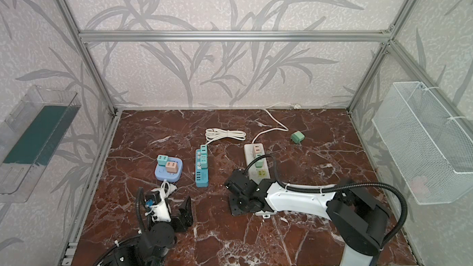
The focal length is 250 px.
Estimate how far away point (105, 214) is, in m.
0.91
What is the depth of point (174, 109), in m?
1.26
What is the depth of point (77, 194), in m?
0.99
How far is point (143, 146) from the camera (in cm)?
111.0
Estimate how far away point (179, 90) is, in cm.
121.3
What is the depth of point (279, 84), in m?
1.19
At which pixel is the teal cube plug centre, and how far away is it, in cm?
(162, 159), 97.3 cm
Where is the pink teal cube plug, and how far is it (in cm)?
(258, 148), 100.3 cm
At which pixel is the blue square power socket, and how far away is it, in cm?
(161, 173), 98.8 cm
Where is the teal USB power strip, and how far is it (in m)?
(201, 155), 0.986 m
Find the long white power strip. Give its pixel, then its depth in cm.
(256, 165), 99.7 cm
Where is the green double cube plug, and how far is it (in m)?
(297, 136), 1.107 m
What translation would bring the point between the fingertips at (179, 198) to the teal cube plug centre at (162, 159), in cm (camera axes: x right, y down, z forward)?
-9.8, -10.0, 18.9
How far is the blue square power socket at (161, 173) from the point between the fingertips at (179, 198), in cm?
23.4
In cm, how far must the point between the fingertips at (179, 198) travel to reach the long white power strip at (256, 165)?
35.4
